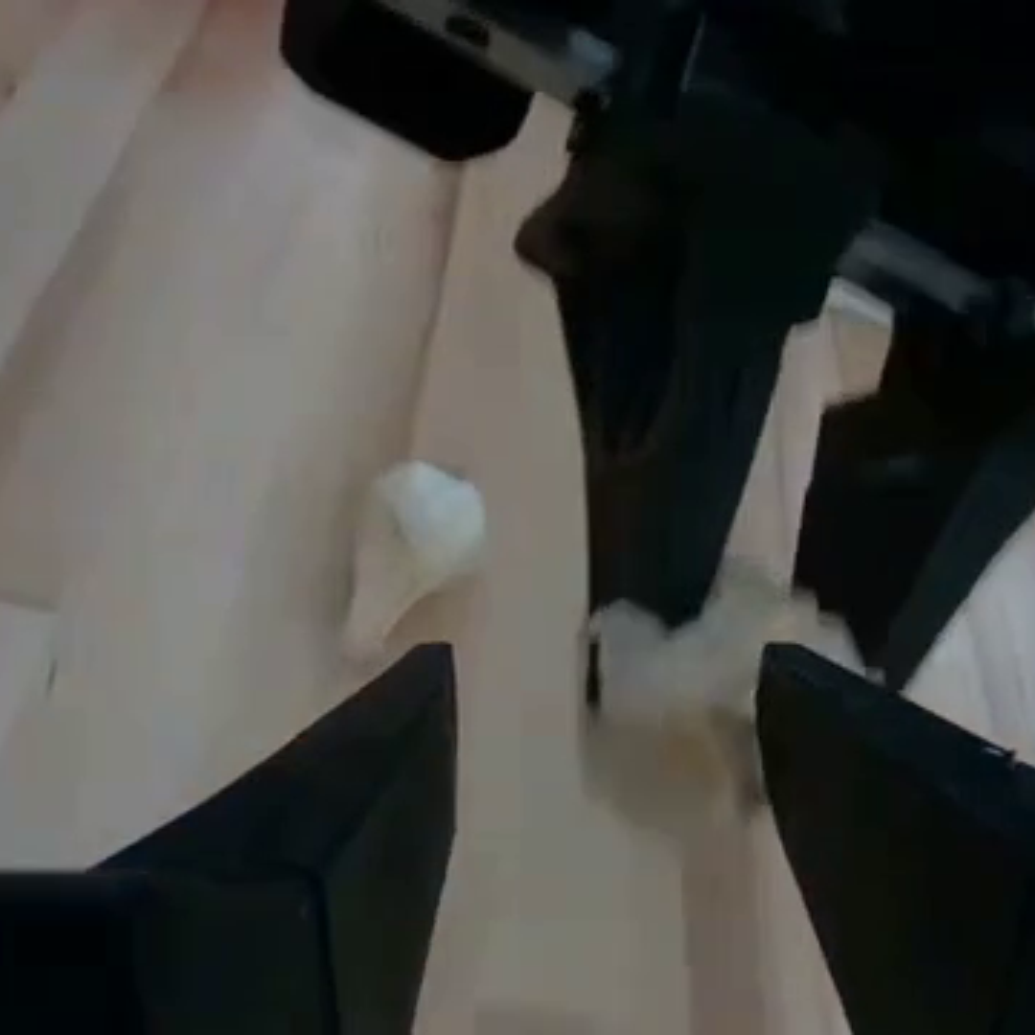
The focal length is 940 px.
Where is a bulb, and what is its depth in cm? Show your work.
Pixel: (421, 536)
Opposite edges: (358, 552), (456, 577)
Span in the image = √((456 - 358)² + (577 - 552)²) = 101 px
Real span ≈ 3.1 cm
Depth = focal length × real span / span in the image = 940 × 3.1 / 101 = 28.9 cm
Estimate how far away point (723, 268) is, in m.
0.120
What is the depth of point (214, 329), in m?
0.345
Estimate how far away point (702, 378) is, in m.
0.124
